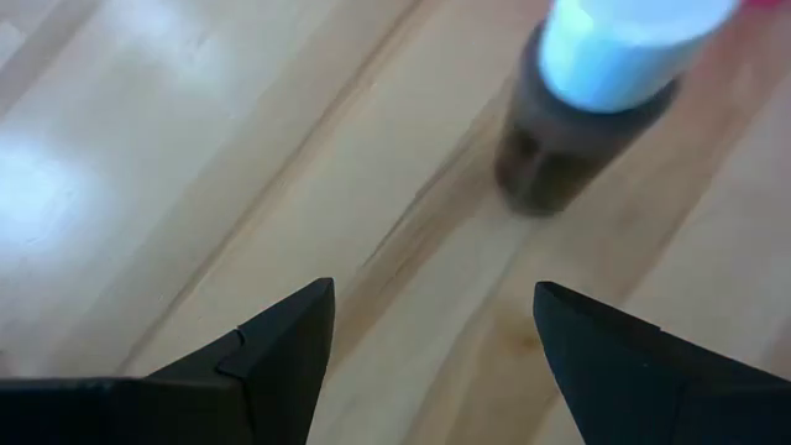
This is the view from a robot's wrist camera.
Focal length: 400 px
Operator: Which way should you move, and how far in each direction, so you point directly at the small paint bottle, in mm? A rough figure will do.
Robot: right: 24mm, up: 60mm
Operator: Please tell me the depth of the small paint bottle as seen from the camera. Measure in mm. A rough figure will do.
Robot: around 64mm
